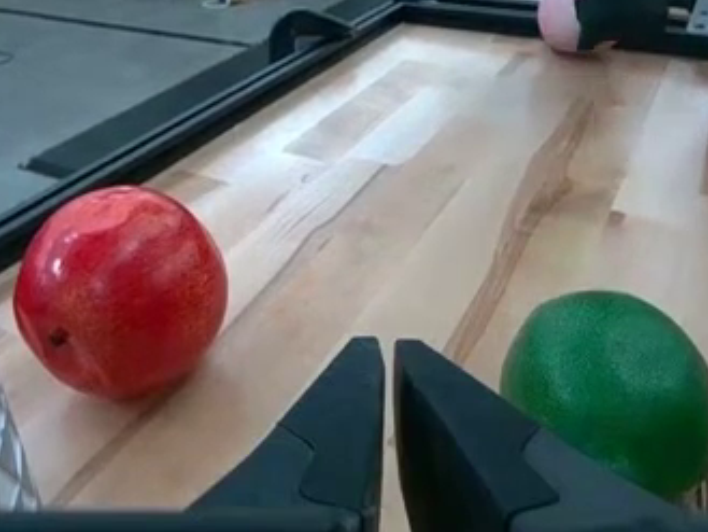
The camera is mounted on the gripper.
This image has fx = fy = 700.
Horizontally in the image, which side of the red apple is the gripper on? right
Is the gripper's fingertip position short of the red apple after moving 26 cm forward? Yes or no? no
